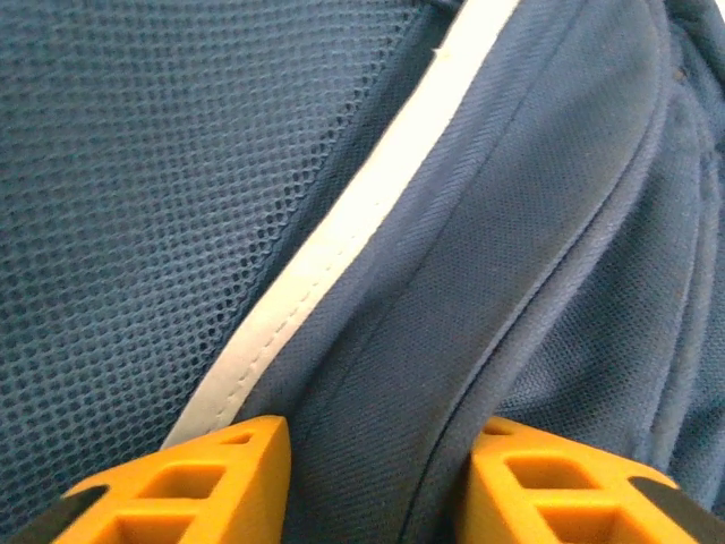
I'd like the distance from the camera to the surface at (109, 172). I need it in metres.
0.079
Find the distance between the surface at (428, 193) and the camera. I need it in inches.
3.5
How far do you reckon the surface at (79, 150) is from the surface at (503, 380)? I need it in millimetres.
83
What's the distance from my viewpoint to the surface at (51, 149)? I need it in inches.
2.9
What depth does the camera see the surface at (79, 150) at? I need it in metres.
0.076
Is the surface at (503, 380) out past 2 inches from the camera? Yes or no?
yes
